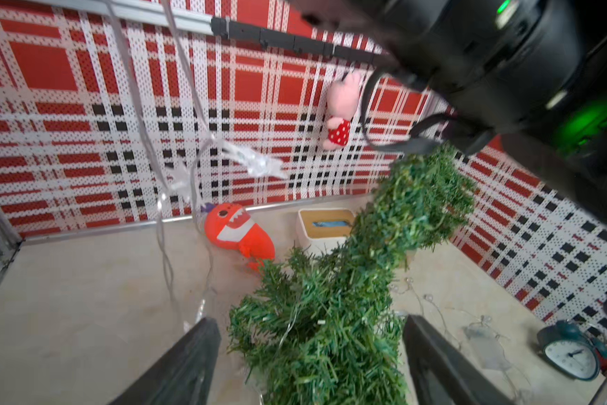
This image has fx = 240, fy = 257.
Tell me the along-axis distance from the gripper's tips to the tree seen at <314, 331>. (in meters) 0.078 m
